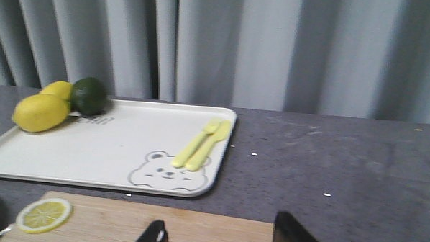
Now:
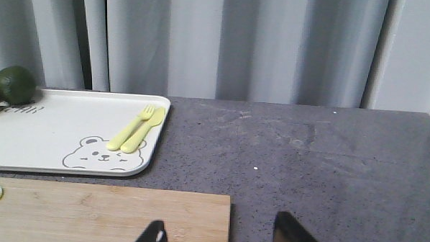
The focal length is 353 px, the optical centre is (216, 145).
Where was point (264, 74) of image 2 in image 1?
[338, 85]
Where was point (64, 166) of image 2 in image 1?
[130, 183]
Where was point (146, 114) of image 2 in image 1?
[211, 127]
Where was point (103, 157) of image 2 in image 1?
[167, 174]
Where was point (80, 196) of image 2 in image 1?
[144, 218]
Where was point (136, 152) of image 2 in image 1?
[200, 170]
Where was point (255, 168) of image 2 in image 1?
[326, 194]
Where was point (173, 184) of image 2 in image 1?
[237, 209]
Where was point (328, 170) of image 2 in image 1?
[412, 201]
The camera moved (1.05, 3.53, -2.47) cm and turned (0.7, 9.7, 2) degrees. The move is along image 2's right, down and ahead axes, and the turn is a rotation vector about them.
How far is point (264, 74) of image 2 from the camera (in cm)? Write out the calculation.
Match in image 1: (338, 85)
Lens distortion: small
Corrected for the turn = (338, 85) rotated by (-0.7, -9.7, -2) degrees = (272, 89)
Shift in y = 89 - 74 = 15 px
Pixels from centre = 89 - 145 = -56 px
Depth = (focal length · move down - pixels from centre · move ahead) / shift = (353 · 3.53 - (-56) · (-2.47)) / 15 = (1246.09 - 138.32) / 15 = 1107.77 / 15 = 73.9 cm
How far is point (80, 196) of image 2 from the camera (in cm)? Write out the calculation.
Match in image 1: (144, 218)
Lens distortion: small
Corrected for the turn = (144, 218) rotated by (-0.7, -9.7, -2) degrees = (81, 230)
Shift in y = 230 - 196 = 34 px
Pixels from centre = 230 - 145 = 85 px
Depth = (focal length · move down - pixels from centre · move ahead) / shift = (353 · 3.53 - 85 · (-2.47)) / 34 = (1246.09 - (-209.95)) / 34 = 1456.04 / 34 = 42.8 cm
